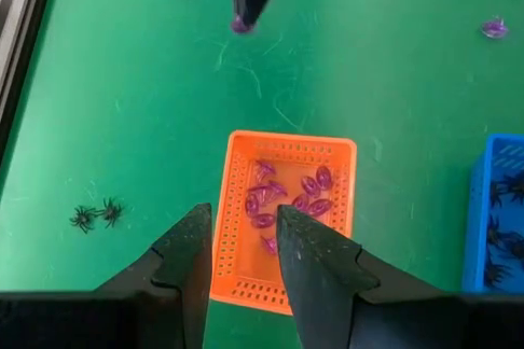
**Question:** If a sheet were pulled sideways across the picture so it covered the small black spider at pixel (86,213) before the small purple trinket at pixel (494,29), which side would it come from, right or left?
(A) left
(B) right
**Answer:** A

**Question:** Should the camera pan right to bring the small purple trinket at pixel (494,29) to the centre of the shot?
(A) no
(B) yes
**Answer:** B

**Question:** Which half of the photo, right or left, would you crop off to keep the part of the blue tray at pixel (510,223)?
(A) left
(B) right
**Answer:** A

